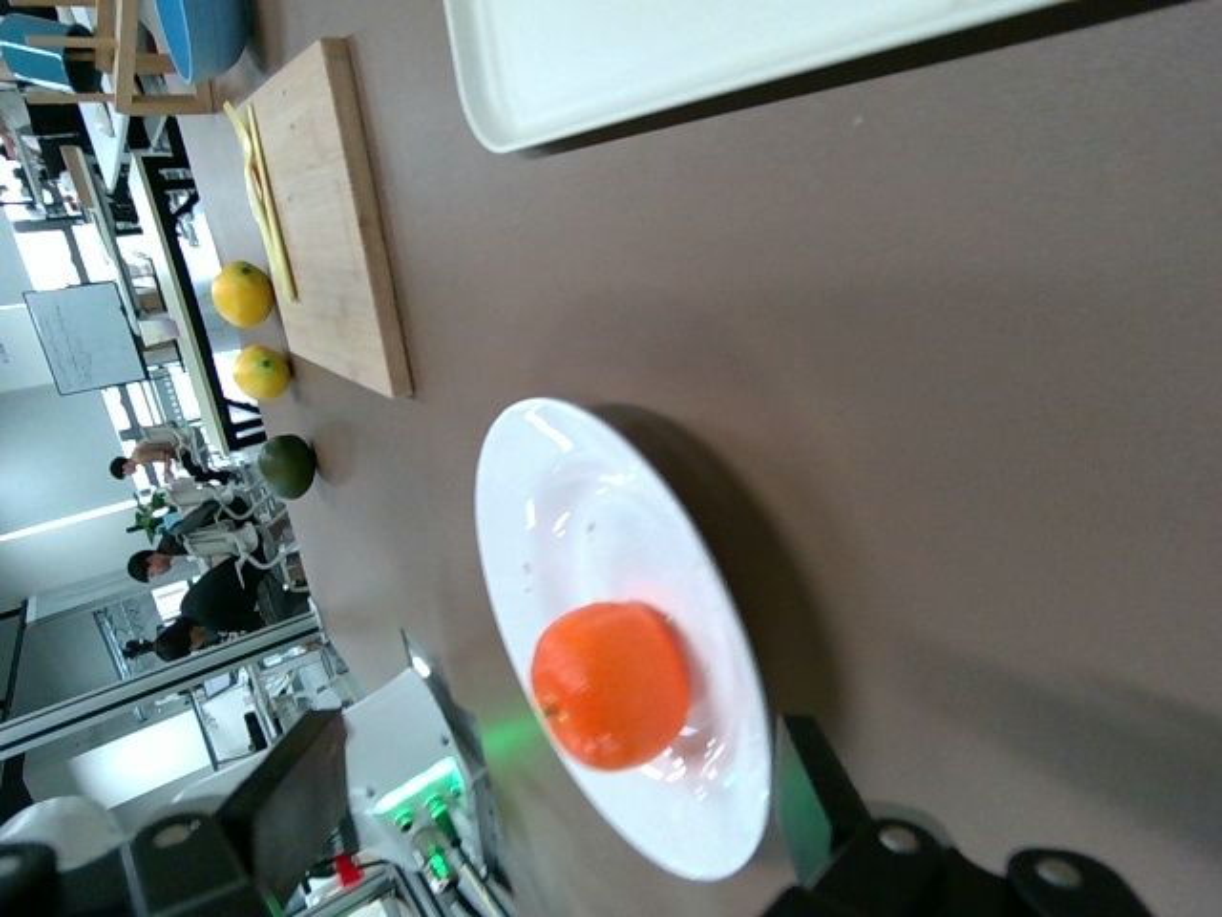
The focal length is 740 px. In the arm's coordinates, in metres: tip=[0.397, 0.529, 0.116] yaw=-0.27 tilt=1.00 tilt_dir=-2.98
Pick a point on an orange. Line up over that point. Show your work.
Orange: pixel (608, 669)
Where the gripper would land: (897, 548)
Offset right in the image ~ -0.092 m
Offset up in the image ~ -0.092 m
Image right, in the arm's axes = (cos(yaw), sin(yaw)) = (cos(-0.27), sin(-0.27)) = (0.964, -0.267)
Image up, in the arm's axes = (-sin(yaw), cos(yaw)) = (0.267, 0.964)
Move = offset right * image right + offset up * image up = -0.092 * (0.964, -0.267) + (-0.092) * (0.267, 0.964) = (-0.113, -0.064) m
New position = tip + move = (0.397, 0.529) + (-0.113, -0.064) = (0.284, 0.465) m
Distance to move = sqrt((-0.113)**2 + (-0.064)**2) = 0.130 m
Lined up to begin with (within 0.02 m)? 0.130 >= 0.02, so no
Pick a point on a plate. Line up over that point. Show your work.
Plate: pixel (579, 524)
Where the gripper would land: (897, 548)
Offset right in the image ~ -0.169 m
Offset up in the image ~ -0.074 m (measured parallel to the ground, though from here the point appears above the landing spot)
Image right, in the arm's axes = (cos(yaw), sin(yaw)) = (cos(-0.27), sin(-0.27)) = (0.964, -0.267)
Image up, in the arm's axes = (-sin(yaw), cos(yaw)) = (0.267, 0.964)
Move = offset right * image right + offset up * image up = -0.169 * (0.964, -0.267) + (-0.074) * (0.267, 0.964) = (-0.183, -0.026) m
New position = tip + move = (0.397, 0.529) + (-0.183, -0.026) = (0.214, 0.503) m
Distance to move = sqrt((-0.183)**2 + (-0.026)**2) = 0.185 m
Lined up to begin with (within 0.02 m)? 0.185 >= 0.02, so no
